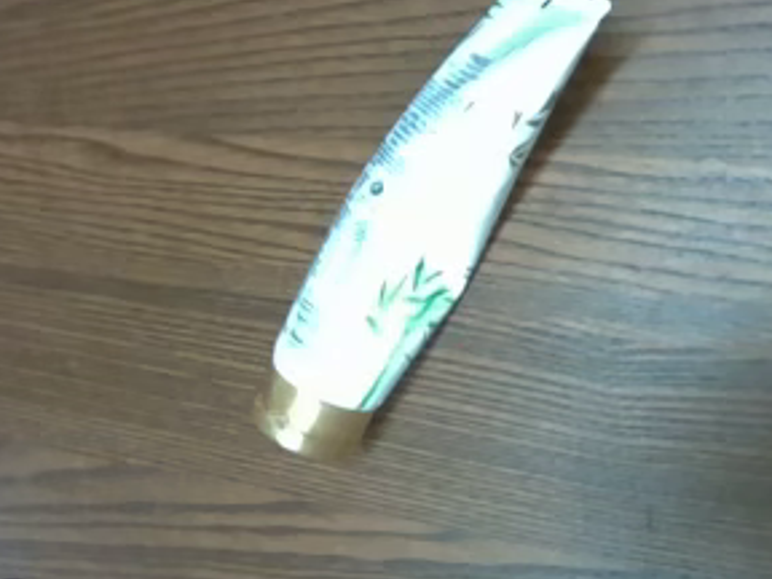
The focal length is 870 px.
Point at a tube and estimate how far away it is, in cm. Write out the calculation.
Pixel: (406, 239)
Edge pixels: (360, 179), (483, 243)
Size in the image = √((483 − 360)² + (243 − 179)²) = 139 px
True size ≈ 5.5 cm
Depth = focal length × true size ÷ size in the image = 870 × 5.5 ÷ 139 = 34.4 cm
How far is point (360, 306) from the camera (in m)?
0.34
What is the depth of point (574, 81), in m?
0.35
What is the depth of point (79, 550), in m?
0.44
